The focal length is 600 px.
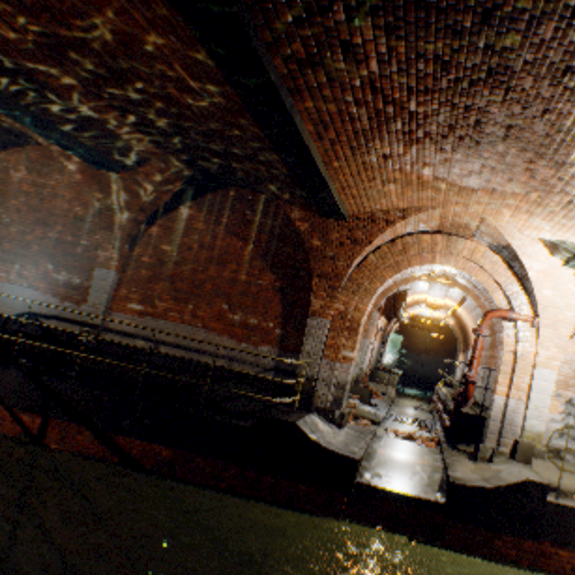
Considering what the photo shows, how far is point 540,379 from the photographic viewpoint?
1202 cm

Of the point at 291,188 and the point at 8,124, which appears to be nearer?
the point at 291,188

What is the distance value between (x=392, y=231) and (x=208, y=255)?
170 inches

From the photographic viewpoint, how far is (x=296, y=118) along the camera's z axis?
7215 millimetres

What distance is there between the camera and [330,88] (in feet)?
21.5

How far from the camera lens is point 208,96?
813 centimetres

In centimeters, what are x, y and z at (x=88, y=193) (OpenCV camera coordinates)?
(-427, -210, 1425)

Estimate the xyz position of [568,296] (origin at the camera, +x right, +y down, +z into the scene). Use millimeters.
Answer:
(5862, 188, 11674)

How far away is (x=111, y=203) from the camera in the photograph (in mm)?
14181

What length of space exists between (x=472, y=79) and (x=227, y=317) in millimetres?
9074

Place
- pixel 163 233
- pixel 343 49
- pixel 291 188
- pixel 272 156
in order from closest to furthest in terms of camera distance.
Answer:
1. pixel 343 49
2. pixel 272 156
3. pixel 291 188
4. pixel 163 233

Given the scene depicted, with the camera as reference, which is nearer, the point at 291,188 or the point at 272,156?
the point at 272,156

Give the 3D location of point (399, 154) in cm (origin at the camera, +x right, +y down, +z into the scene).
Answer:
(166, -192, 847)

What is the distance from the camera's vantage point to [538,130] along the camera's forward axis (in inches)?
256

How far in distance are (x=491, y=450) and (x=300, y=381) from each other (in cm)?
436

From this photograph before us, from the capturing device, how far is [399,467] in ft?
37.9

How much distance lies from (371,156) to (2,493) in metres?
9.22

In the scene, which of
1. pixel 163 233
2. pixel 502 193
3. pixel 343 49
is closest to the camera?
pixel 343 49

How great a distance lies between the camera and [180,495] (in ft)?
37.2

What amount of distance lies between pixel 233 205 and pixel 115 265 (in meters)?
2.96

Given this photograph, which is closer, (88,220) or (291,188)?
(291,188)

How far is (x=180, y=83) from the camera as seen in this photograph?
816 centimetres

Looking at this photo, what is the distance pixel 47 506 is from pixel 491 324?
1319cm
